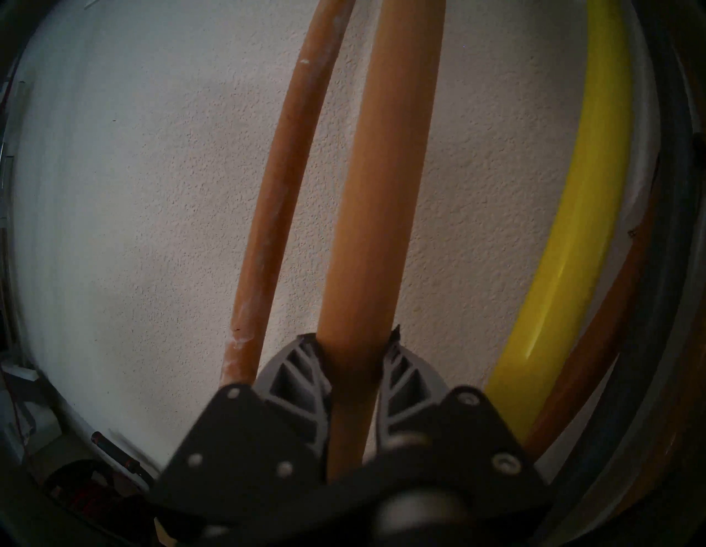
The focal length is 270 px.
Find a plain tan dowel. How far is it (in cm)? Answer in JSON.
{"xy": [378, 202], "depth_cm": 9.3}
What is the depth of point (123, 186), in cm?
30.3
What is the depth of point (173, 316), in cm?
32.6
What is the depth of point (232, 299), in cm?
29.6
